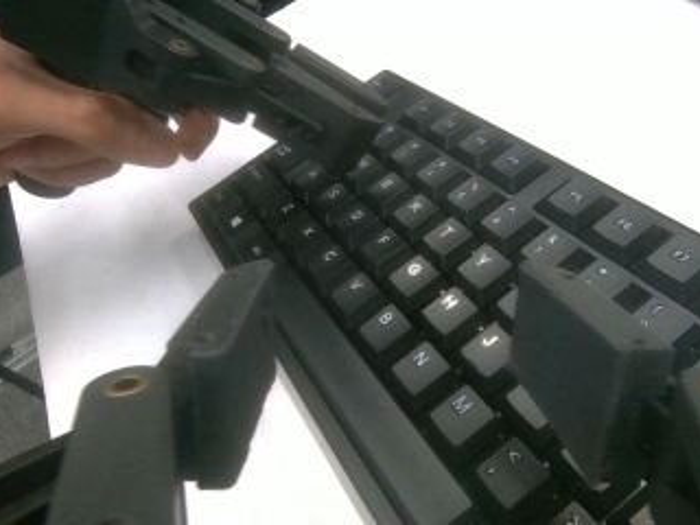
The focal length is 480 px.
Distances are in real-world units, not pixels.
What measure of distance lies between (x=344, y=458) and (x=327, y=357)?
0.032m

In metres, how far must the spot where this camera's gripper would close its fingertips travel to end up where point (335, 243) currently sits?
0.083

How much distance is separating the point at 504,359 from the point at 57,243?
258 millimetres

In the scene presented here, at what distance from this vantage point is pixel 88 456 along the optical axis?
52 mm

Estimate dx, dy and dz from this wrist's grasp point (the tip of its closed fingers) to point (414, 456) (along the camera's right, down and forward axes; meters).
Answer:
(0.008, 0.046, 0.017)

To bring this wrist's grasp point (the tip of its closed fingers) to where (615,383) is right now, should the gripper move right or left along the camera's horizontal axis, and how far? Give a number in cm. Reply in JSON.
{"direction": "right", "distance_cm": 3.0}

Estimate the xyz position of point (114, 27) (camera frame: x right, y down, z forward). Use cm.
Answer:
(-6.5, -6.5, 13.0)

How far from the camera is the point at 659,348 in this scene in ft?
0.223

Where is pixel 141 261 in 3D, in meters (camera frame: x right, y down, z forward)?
(-0.107, -0.001, 0.244)

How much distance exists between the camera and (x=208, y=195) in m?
0.234

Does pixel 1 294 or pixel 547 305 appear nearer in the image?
pixel 547 305

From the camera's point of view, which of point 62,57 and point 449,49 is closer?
point 62,57

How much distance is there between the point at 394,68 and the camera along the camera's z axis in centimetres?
28.8

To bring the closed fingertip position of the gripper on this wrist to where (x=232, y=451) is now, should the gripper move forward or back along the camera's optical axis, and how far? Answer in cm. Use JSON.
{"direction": "back", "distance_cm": 4.2}

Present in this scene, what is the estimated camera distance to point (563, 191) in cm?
16.4

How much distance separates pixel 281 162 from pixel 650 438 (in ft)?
0.625

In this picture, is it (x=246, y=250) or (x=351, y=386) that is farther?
(x=246, y=250)

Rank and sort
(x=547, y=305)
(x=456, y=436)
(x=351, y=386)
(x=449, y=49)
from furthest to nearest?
(x=449, y=49) > (x=351, y=386) > (x=456, y=436) > (x=547, y=305)

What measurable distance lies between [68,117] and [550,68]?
0.222 meters

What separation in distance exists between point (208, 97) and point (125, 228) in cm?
15.0

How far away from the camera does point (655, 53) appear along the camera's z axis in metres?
0.229

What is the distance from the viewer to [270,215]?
0.208 m

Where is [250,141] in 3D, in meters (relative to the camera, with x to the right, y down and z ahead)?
(-0.059, -0.072, 0.283)

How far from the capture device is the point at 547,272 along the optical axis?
93 millimetres

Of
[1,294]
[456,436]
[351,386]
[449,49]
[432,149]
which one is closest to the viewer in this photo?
[456,436]

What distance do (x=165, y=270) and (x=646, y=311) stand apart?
7.97 inches

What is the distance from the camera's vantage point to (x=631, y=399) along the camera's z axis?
0.070 metres
